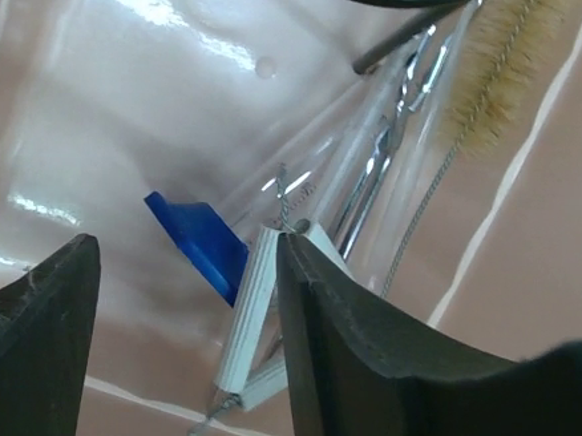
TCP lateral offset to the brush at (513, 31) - right 11 cm
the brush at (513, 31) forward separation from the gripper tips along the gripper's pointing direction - 9 cm
